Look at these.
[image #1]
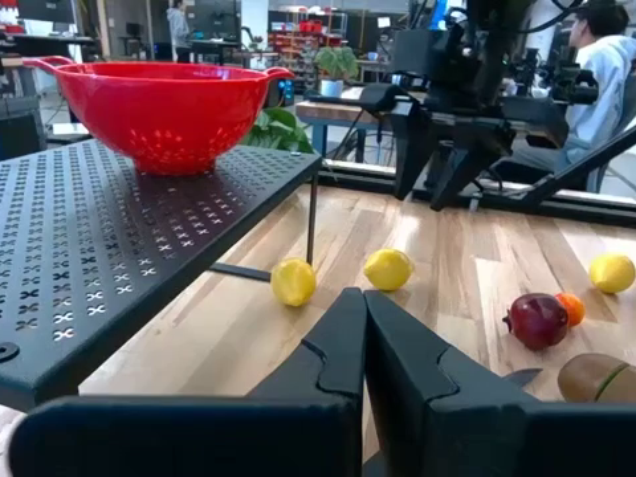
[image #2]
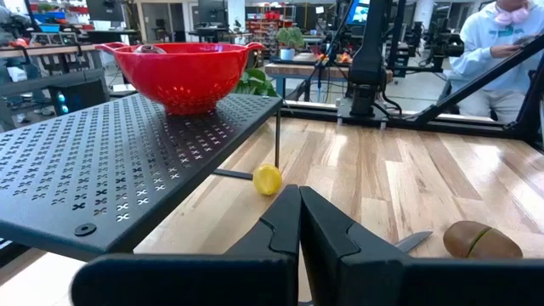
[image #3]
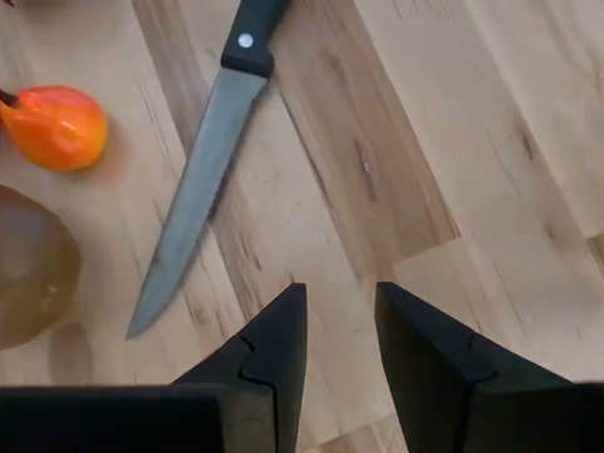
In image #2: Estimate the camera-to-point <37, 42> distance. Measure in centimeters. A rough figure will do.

243

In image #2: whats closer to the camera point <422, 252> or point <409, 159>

point <422, 252>

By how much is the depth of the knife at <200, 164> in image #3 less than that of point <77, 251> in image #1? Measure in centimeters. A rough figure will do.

5

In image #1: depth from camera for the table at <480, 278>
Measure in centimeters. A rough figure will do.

49

